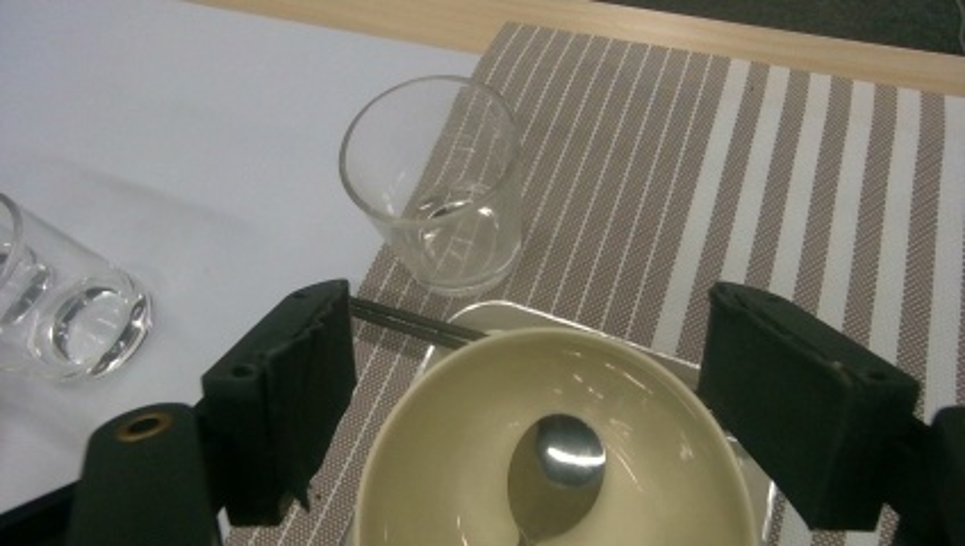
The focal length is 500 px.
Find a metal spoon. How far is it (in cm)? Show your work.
Position in the image: (558, 462)
Edge pixels: (508, 480), (601, 480)
Size in the image = 601 − 508 = 93 px
True size ≈ 3.6 cm
Depth = focal length × true size / size in the image = 500 × 3.6 / 93 = 19.4 cm
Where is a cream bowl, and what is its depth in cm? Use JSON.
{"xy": [526, 374], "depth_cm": 19.0}
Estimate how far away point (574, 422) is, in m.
0.20
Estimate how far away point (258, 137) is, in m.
0.33
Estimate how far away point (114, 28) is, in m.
0.39
